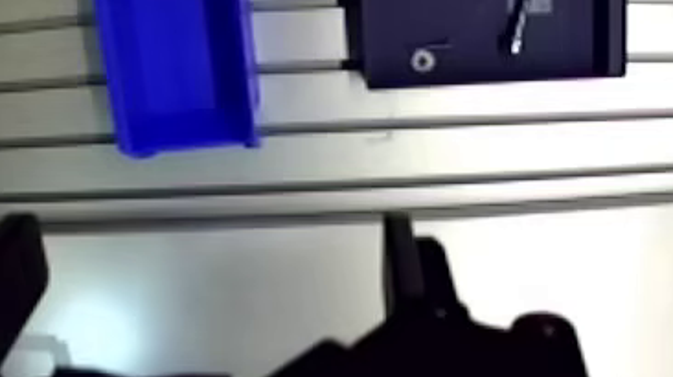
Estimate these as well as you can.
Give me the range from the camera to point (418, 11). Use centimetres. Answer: About 52.6 centimetres
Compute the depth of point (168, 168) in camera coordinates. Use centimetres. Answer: About 57.4 centimetres
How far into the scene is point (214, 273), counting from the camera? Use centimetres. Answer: About 59.7 centimetres
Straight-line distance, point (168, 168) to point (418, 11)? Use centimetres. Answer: About 23.9 centimetres
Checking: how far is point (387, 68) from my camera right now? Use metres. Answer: About 0.540 metres
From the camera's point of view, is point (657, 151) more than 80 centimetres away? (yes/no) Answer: No
